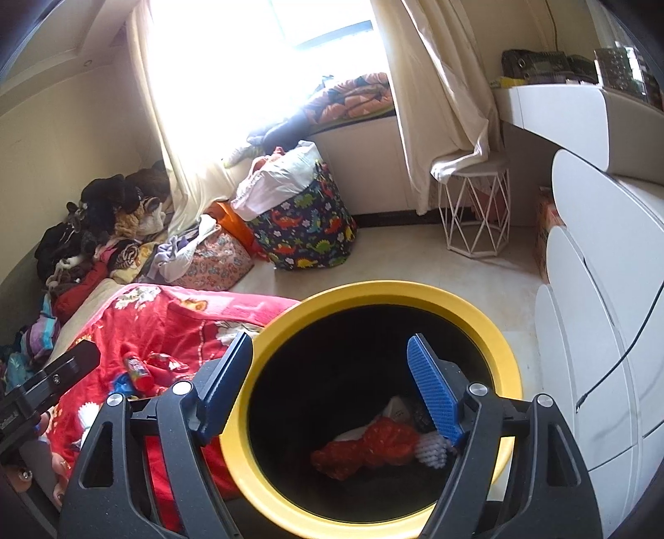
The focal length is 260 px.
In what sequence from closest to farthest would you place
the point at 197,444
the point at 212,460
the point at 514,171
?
the point at 197,444 → the point at 212,460 → the point at 514,171

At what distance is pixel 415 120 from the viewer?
91.6cm

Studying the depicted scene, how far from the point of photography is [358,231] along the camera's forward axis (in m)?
1.527

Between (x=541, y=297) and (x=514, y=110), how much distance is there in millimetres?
622

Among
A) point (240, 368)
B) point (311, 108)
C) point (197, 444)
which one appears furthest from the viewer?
point (311, 108)

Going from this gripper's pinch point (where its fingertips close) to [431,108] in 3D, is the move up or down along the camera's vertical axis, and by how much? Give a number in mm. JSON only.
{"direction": "up", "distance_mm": 743}

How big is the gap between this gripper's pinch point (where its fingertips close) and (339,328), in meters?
0.174

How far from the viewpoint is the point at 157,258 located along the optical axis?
129.1 cm

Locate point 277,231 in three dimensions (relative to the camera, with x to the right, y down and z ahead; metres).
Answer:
(-0.252, -0.195, 1.197)

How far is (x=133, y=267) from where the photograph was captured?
4.398ft

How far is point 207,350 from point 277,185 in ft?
2.911

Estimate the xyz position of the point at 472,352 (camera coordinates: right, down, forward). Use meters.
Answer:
(0.138, 0.078, 0.211)

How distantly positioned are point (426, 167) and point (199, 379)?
1172 millimetres

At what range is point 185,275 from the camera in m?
1.277

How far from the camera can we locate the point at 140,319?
0.422 meters

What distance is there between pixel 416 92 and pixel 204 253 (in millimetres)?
1369

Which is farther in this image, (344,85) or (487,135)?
(344,85)

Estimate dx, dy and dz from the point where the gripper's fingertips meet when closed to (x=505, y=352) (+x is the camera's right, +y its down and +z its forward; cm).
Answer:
(15.0, 3.2, 4.4)

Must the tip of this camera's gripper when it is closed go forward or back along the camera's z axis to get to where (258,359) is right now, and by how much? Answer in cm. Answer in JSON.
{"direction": "forward", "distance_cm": 12.1}

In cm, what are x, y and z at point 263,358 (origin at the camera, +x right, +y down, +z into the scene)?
(-7.1, 9.2, 25.5)

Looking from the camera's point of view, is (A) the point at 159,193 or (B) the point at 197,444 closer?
(B) the point at 197,444

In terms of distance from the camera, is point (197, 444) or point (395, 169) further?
point (395, 169)

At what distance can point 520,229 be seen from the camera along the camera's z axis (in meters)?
1.042

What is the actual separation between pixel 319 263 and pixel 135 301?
0.903 m

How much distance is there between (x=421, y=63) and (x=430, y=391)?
1160 millimetres

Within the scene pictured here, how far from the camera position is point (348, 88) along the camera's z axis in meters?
1.076

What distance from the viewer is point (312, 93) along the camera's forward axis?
48.93 inches
